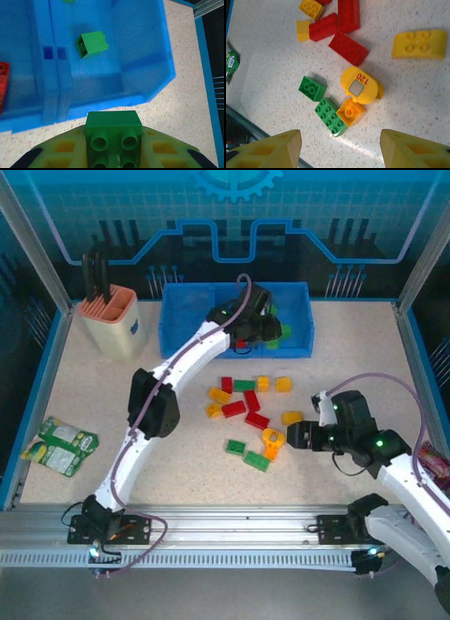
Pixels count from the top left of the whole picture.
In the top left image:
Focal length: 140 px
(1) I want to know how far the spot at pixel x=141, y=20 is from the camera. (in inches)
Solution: 8.5 inches.
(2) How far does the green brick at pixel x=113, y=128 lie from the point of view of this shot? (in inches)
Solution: 2.8 inches.
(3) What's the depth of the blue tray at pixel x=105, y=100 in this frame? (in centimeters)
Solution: 19.9 centimeters.
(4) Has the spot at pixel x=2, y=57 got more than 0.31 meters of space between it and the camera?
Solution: No.
